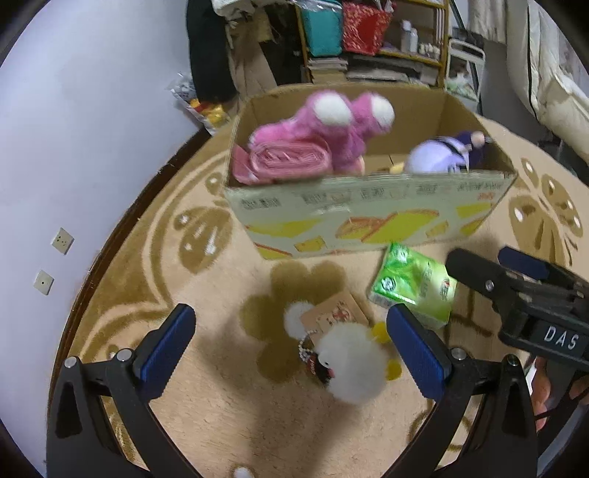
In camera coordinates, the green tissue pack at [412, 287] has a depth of 16.8 cm.
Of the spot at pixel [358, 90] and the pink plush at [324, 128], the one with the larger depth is the spot at pixel [358, 90].
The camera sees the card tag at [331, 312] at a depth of 19.5 cm.
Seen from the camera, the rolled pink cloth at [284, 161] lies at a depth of 11.9 cm.
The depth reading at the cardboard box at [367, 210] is 15.9 cm.
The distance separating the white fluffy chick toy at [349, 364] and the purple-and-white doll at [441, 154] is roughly 16.3 cm.
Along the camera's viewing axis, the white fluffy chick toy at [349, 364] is 12.9 cm out.
